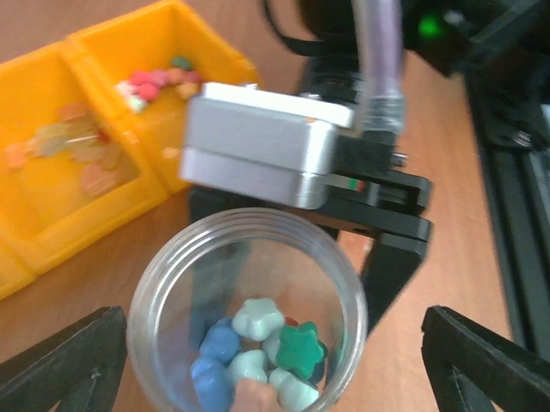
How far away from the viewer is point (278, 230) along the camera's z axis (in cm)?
11.2

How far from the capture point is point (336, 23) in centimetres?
15.0

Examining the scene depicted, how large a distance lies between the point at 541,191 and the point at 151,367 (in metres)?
0.392

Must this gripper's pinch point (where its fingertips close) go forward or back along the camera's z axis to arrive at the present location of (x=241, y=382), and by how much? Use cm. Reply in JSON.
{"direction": "forward", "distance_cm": 4.7}

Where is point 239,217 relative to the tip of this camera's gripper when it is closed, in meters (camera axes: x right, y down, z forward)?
(-0.011, -0.031, 0.017)

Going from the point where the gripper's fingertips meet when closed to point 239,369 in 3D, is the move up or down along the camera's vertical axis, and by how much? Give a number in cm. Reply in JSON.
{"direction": "down", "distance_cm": 3.8}

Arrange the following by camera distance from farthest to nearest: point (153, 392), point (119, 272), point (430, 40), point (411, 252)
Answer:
point (119, 272)
point (430, 40)
point (411, 252)
point (153, 392)

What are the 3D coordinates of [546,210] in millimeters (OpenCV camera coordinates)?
(266, 3, 323)

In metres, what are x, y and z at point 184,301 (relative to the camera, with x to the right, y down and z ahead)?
(-0.033, 0.036, 0.128)

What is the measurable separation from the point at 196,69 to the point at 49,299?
0.919ft

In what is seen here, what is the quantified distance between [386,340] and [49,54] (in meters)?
0.391

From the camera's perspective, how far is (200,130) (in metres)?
0.093

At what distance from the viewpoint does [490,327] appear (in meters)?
0.272

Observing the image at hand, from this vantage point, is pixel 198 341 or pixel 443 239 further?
pixel 443 239

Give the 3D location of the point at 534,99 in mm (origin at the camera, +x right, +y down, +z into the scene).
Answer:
(300, -123, 379)

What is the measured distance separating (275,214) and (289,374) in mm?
82

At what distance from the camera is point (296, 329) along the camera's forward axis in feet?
0.509

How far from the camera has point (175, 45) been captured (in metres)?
0.383

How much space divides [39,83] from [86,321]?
335 millimetres

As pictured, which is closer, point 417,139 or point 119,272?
point 119,272

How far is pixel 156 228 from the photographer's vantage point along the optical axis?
0.311m

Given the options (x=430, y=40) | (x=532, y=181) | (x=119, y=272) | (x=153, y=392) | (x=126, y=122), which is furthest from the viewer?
(x=532, y=181)

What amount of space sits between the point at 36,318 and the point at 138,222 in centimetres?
11.1

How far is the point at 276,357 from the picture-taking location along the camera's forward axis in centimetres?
15.4

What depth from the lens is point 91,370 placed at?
0.080 metres

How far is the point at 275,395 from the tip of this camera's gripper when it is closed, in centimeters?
6.4

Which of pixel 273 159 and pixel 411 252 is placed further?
pixel 411 252
